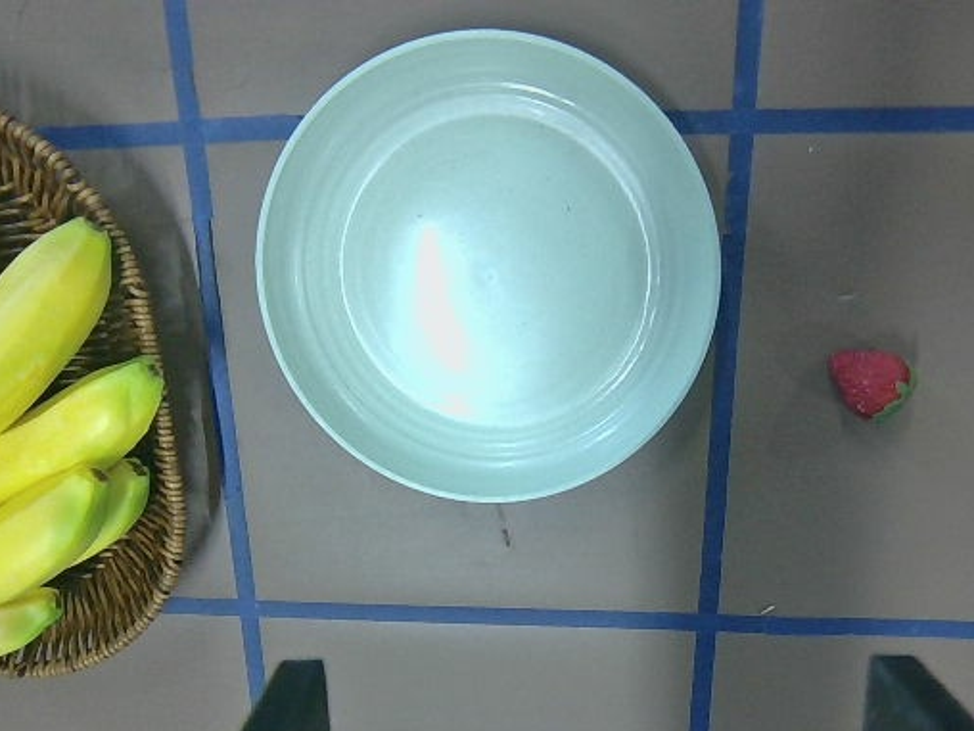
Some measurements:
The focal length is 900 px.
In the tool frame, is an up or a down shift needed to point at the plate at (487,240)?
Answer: up
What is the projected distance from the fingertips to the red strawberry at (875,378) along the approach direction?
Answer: 236mm
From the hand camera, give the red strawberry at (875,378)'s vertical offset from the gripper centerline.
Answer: 25mm up
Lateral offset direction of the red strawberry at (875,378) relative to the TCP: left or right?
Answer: right
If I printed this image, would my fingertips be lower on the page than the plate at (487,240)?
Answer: yes
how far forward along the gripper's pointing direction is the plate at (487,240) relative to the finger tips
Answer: 257mm
